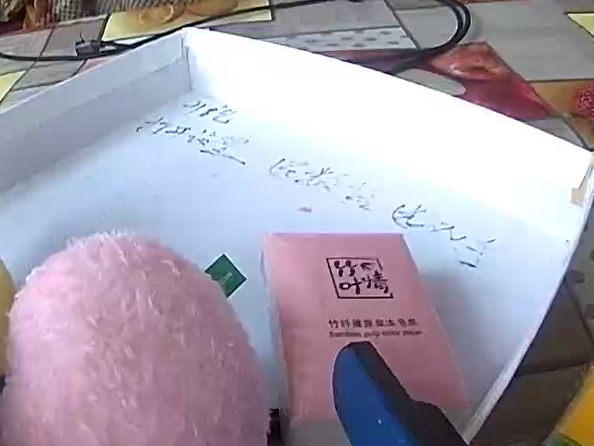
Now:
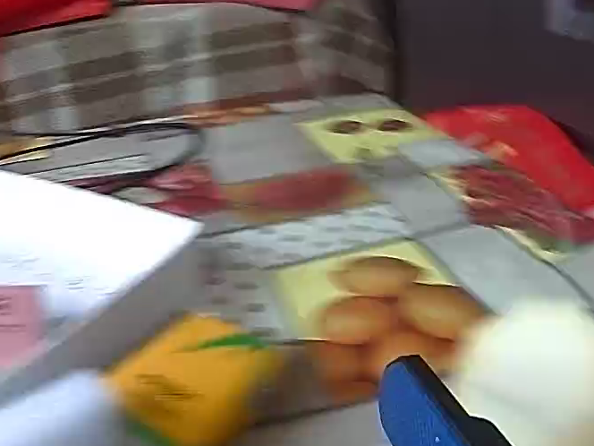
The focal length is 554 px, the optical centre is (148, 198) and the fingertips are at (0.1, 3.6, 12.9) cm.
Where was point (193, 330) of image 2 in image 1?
out of view
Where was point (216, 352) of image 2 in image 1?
out of view
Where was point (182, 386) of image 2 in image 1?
out of view
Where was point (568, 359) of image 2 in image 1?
out of view
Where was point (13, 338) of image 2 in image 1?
[416, 346]
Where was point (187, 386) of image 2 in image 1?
out of view
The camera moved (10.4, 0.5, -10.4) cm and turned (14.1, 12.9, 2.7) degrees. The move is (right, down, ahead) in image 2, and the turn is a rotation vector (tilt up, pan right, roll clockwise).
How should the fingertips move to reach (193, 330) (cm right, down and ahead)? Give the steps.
Match in image 1: out of view, so can't triangulate
Depth by eye: about 23.3 cm
Right of the camera = (x - centre x) * depth / focal length = (193 - 148) * 23.3 / 554 = 1.9 cm
Down from the camera = (y - centre y) * depth / focal length = (330 - 198) * 23.3 / 554 = 5.6 cm
From the fingertips = (right, down, depth) - fingertips = (1.9, 5.6, 23.3) - (0.1, 3.6, 12.9) = (1.8, 2.0, 10.4) cm
Between the fingers? no
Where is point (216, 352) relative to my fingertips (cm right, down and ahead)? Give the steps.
Match in image 1: out of view, so can't triangulate
Depth by eye: about 21.7 cm
Right of the camera: about 2.8 cm
Down from the camera: about 6.2 cm
From the fingertips = (right, down, depth) - fingertips = (2.8, 6.2, 21.7) - (0.1, 3.6, 12.9) = (2.7, 2.6, 8.8) cm
Between the fingers? no
